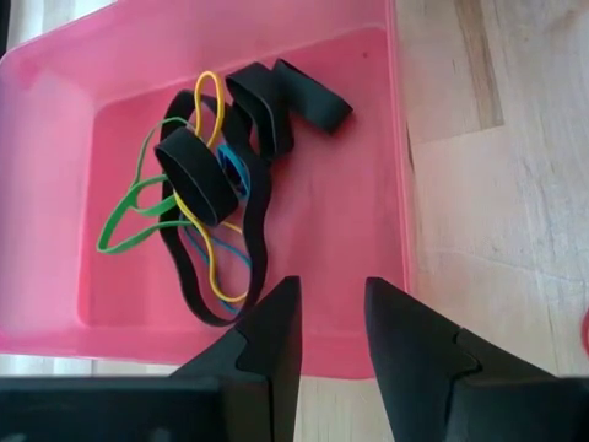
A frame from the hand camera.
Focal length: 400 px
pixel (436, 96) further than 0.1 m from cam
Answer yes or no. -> yes
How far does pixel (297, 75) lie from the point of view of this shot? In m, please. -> about 0.214 m
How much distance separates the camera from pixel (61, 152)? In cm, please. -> about 28.8 cm
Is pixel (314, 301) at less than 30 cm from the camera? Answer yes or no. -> yes
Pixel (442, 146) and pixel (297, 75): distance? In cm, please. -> about 8.4 cm
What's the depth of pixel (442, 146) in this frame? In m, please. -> about 0.194 m
